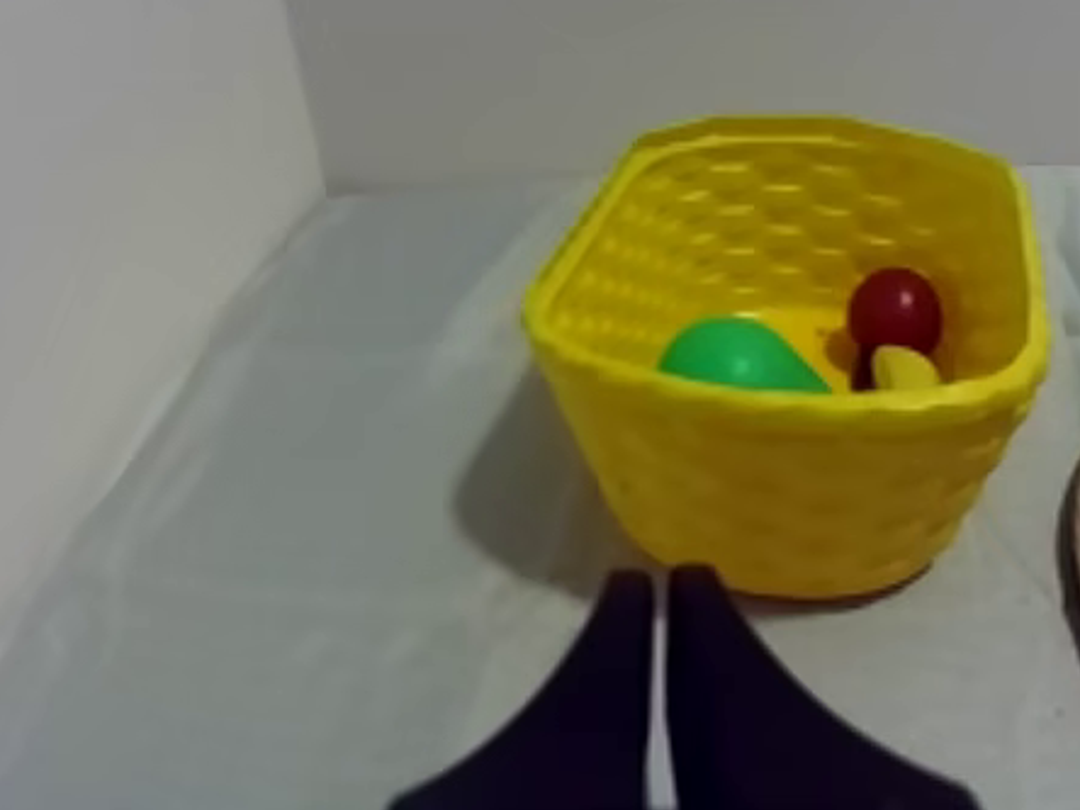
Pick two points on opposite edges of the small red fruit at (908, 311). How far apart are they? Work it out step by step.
True size ≈ 4.5 cm
Endpoints: (850, 311), (940, 311)
Apparent size = 940 − 850 = 90 px
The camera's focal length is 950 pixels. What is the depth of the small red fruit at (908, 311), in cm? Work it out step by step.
Depth = focal length × true size ÷ apparent size = 950 × 4.5 ÷ 90 = 47.5 cm
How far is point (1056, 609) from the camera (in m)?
0.329
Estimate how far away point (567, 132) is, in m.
0.689
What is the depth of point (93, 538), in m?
0.430
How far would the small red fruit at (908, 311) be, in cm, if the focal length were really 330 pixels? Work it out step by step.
Depth = focal length × true size ÷ apparent size = 330 × 4.5 ÷ 90 = 16.5 cm
